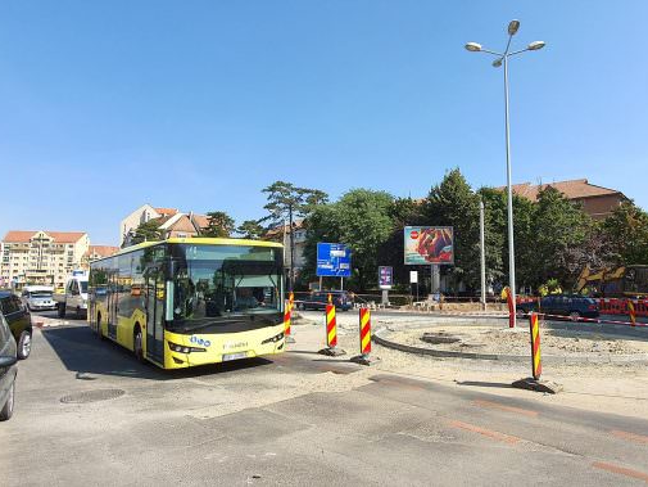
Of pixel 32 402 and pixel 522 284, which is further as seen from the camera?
pixel 522 284

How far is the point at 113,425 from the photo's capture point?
6750 millimetres

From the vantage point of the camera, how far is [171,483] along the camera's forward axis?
470 centimetres

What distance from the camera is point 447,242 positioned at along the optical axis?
38.5 m

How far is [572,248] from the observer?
40890mm

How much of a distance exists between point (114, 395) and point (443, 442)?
227 inches

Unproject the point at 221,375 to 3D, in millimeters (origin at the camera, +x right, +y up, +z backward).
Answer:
(-1975, -2633, -10071)

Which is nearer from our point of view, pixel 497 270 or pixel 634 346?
pixel 634 346

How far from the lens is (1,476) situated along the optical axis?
5.17 meters

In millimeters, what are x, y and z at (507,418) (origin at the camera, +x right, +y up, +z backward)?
(2500, -2378, -6274)

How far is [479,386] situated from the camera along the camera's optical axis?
330 inches

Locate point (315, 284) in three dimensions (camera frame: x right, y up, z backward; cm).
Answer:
(-78, -484, -5785)

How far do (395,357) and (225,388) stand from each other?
446 cm

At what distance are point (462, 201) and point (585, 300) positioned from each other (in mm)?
22284

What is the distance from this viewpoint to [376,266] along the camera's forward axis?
156ft

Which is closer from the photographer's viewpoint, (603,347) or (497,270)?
(603,347)

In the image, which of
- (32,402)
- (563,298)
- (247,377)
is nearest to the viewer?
(32,402)

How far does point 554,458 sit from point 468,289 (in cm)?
4342

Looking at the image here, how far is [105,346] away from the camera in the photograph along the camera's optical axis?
15.4 metres

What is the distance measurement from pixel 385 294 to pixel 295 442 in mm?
32073

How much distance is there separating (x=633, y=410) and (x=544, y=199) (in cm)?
4247

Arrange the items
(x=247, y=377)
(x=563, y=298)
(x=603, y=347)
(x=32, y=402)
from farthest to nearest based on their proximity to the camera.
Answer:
1. (x=563, y=298)
2. (x=603, y=347)
3. (x=247, y=377)
4. (x=32, y=402)

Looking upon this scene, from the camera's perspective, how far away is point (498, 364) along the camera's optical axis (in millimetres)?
10355
